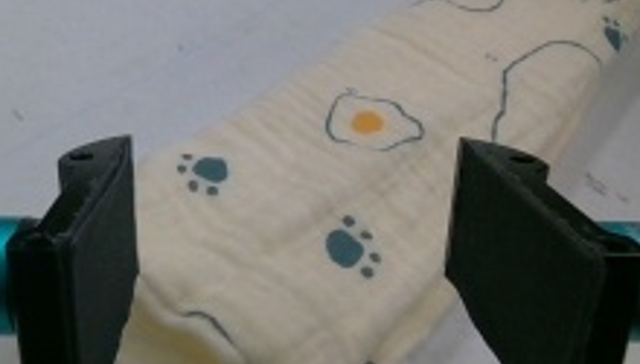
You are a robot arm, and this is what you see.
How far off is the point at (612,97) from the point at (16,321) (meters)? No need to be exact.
0.26 metres
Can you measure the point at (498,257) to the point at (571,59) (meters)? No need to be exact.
0.17 metres
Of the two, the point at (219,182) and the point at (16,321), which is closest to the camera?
the point at (16,321)
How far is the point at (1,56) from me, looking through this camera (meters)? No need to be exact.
0.21 metres
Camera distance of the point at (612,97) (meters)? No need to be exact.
0.27 metres
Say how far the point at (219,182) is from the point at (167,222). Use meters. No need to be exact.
0.02 metres
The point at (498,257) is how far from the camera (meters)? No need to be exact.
0.10 metres
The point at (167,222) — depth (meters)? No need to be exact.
0.15 metres
